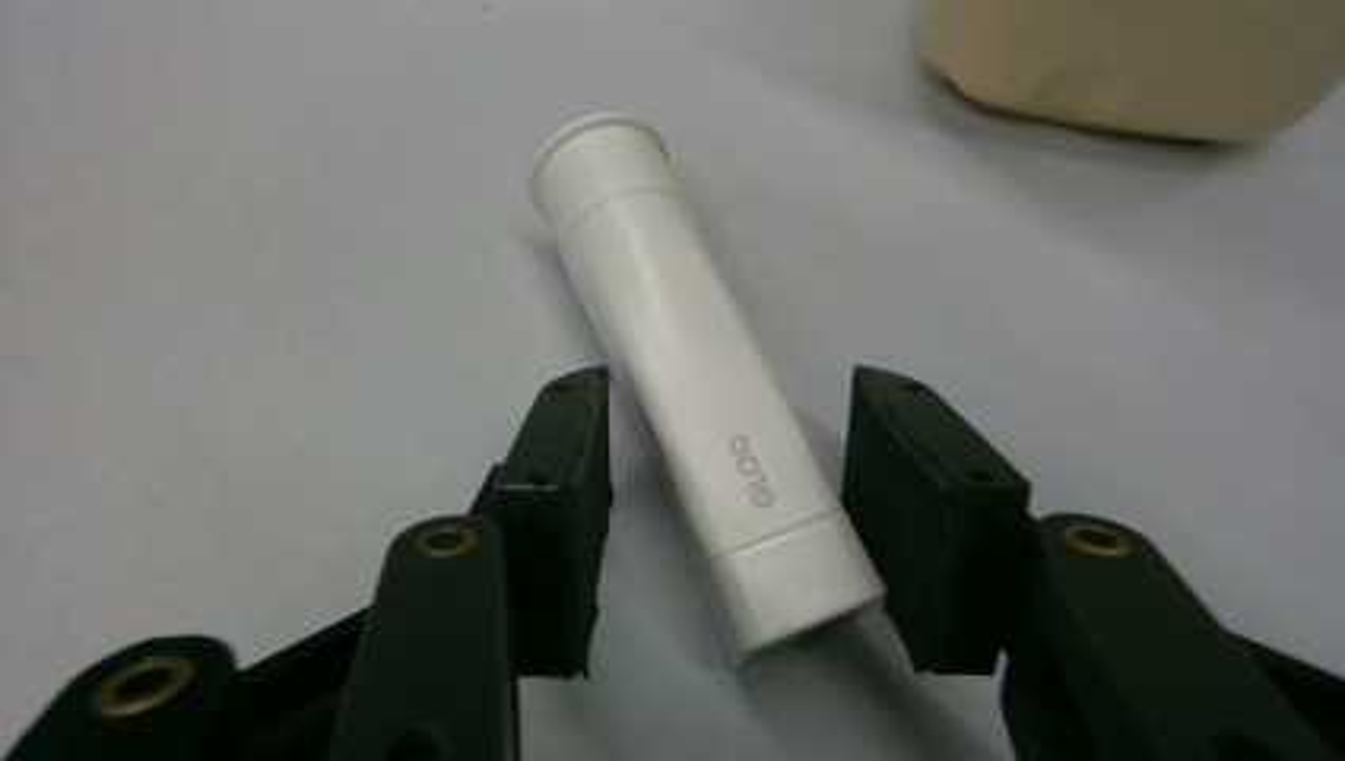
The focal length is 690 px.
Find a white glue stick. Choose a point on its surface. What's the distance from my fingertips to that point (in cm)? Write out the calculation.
Where the fingertips would meet: at (725, 420), depth ≈ 11.2 cm
White glue stick: at (788, 569), depth ≈ 8.3 cm
Ahead = object depth - fingertip depth = 8.3 - 11.2 = -2.9 cm
Right of the fingertips ≈ 0.5 cm
Down from the fingertips ≈ 1.6 cm
Distance = √(ahead² + right² + down²) = √((-2.9)² + 0.5² + 1.6²) = 3.3 cm
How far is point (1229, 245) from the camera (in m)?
0.135
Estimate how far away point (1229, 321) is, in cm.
12.6
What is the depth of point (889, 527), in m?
0.079
